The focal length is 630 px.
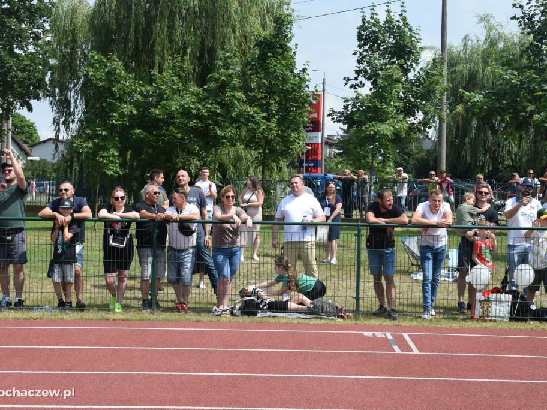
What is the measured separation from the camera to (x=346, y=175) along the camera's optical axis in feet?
71.1

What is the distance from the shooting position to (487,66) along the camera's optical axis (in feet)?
107

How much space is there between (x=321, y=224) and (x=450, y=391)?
11.4 feet

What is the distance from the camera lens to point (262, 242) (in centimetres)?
907

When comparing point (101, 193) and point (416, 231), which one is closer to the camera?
point (416, 231)

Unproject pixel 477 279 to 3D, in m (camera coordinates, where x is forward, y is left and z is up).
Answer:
(9.07, -2.93, -1.07)

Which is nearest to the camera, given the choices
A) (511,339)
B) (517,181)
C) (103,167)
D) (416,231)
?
(511,339)

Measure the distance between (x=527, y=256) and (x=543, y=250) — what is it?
224mm

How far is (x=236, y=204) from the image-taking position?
2196 centimetres

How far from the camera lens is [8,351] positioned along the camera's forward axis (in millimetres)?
6727

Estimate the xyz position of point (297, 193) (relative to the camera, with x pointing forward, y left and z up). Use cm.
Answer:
(982, -38, 17)

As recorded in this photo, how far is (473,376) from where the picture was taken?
245 inches

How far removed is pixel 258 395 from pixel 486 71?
30222 mm

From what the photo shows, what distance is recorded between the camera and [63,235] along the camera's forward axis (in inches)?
339

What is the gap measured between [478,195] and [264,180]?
1337 centimetres

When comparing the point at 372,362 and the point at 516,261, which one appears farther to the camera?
the point at 516,261

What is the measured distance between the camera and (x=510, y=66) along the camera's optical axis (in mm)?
19662

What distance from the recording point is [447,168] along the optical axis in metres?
34.8

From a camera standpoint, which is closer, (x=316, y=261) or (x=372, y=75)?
(x=316, y=261)

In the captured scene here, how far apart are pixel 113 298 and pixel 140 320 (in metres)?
0.72

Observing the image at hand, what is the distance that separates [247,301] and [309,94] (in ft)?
38.4

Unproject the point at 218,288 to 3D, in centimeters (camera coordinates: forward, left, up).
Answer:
(913, 81, -121)

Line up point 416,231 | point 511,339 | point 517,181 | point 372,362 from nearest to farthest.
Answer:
1. point 372,362
2. point 511,339
3. point 416,231
4. point 517,181
